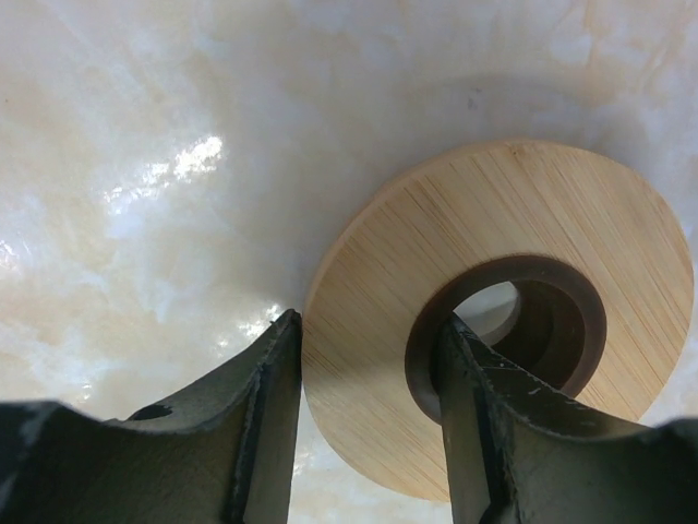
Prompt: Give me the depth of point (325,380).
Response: 13.3 centimetres

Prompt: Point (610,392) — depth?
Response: 14.6 centimetres

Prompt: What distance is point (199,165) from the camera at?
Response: 13.2 centimetres

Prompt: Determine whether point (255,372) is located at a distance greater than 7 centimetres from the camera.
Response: Yes

